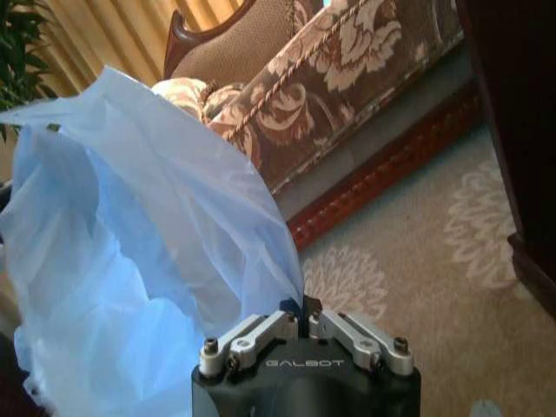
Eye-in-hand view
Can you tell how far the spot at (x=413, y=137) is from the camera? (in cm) 77.7 cm or so.
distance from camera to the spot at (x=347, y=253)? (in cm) Depth: 88.2 cm.
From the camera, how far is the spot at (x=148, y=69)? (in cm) Somewhere near 231.2 cm.
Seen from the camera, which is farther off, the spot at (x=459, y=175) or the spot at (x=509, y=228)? That's the spot at (x=459, y=175).
